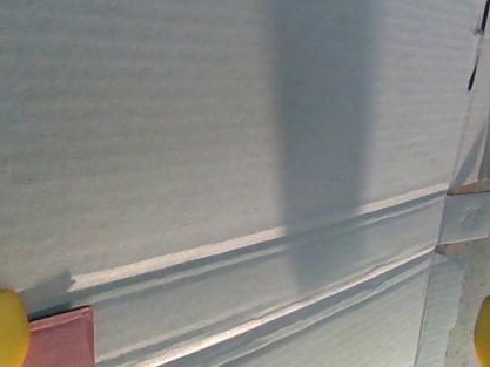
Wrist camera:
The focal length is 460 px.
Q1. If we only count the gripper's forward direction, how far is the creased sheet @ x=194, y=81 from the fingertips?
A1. approx. 0.039 m

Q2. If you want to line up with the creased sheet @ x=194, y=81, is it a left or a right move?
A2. left

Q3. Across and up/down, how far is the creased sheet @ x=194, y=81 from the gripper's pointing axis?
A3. 0.013 m left; 0.037 m up

